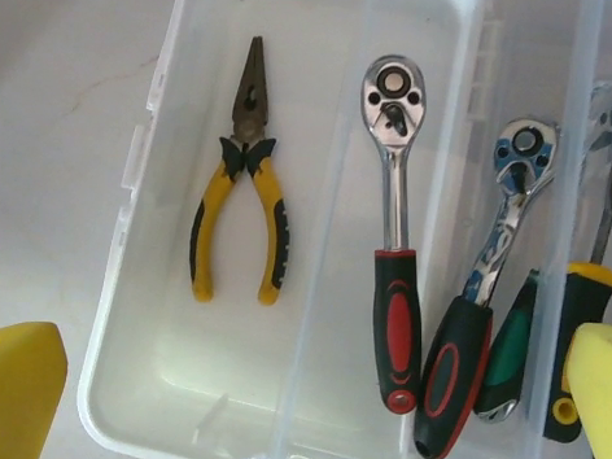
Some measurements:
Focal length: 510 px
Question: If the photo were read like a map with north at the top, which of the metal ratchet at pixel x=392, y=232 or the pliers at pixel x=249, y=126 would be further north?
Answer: the pliers

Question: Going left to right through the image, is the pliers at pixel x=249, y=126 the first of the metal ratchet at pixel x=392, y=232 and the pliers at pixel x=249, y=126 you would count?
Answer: yes

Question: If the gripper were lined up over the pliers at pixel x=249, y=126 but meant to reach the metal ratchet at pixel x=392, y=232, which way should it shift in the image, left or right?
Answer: right

